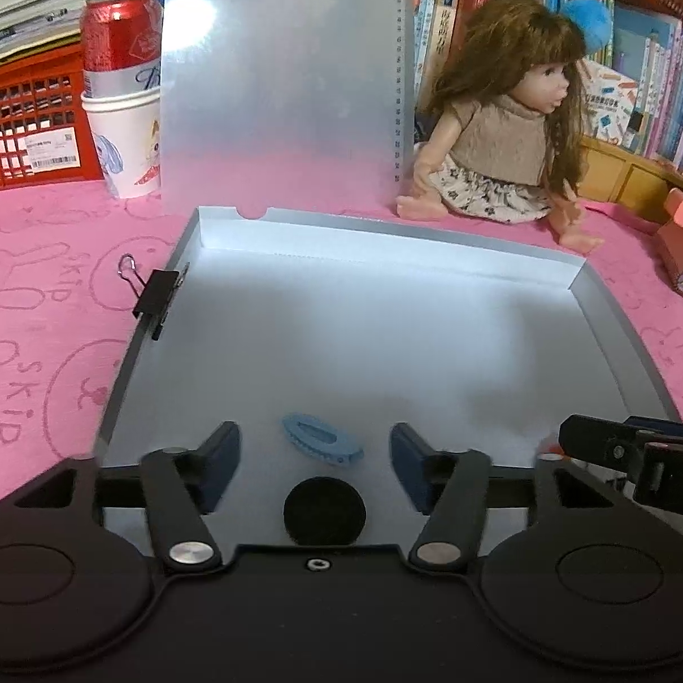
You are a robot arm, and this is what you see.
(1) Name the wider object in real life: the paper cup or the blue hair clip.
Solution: paper cup
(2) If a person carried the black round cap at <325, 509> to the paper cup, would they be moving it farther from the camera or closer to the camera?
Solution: farther
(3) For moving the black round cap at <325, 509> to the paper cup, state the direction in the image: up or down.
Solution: up
